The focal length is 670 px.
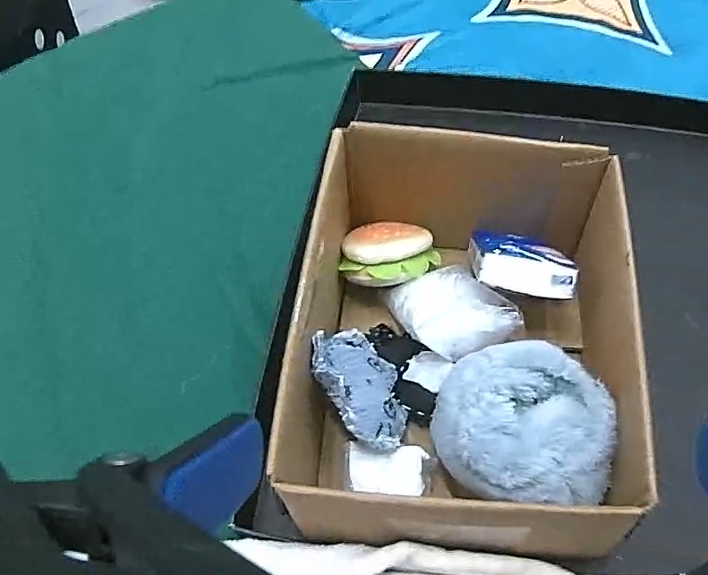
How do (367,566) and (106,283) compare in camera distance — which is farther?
(106,283)

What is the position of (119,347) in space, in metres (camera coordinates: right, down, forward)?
(-0.149, 0.038, 0.403)

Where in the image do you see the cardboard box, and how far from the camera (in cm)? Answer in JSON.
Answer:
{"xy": [619, 291], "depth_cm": 29.3}

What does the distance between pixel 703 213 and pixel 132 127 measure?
17.33 inches

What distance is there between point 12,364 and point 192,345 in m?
0.131

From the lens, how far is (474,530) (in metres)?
0.249

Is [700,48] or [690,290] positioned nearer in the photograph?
[690,290]

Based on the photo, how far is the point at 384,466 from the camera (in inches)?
11.93

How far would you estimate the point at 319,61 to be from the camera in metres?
0.534

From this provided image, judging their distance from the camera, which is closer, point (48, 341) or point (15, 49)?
point (48, 341)

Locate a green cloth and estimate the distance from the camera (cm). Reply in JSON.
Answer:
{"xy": [42, 237], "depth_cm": 45.7}

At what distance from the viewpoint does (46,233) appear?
0.458m

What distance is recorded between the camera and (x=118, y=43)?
572 mm

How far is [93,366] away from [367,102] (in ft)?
0.914

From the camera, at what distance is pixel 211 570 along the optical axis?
7.1cm

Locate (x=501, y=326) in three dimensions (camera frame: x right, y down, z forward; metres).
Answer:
(0.075, 0.020, 0.334)

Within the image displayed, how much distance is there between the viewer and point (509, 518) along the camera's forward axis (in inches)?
9.24

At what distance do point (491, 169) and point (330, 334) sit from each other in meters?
0.123

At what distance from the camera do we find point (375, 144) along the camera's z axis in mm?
351

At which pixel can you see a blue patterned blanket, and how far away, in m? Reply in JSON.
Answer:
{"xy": [579, 4], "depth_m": 0.560}
